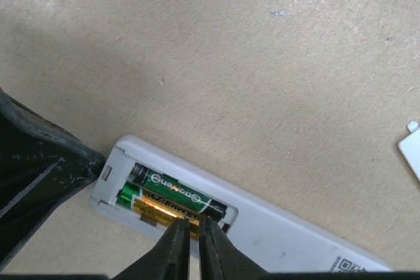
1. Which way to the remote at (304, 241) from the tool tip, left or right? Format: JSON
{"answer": "right"}
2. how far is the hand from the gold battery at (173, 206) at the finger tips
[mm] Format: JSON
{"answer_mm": 14}
